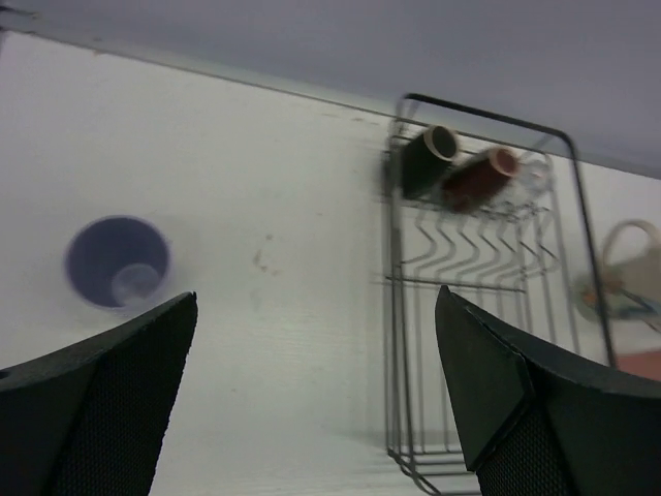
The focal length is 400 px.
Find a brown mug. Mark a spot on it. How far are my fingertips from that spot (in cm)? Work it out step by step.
Where the fingertips would meet: pixel (314, 317), depth ≈ 14.8 cm
Brown mug: pixel (476, 181), depth ≈ 48.7 cm
Ahead = object depth - fingertip depth = 48.7 - 14.8 = 33.9 cm
Right of the fingertips ≈ 17.8 cm
Down from the fingertips ≈ -10.9 cm
Distance = √(ahead² + right² + down²) = √(33.9² + 17.8² + (-10.9)²) = 39.8 cm
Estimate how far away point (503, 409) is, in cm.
8.5
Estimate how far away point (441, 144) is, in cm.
45.9
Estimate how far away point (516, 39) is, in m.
0.49
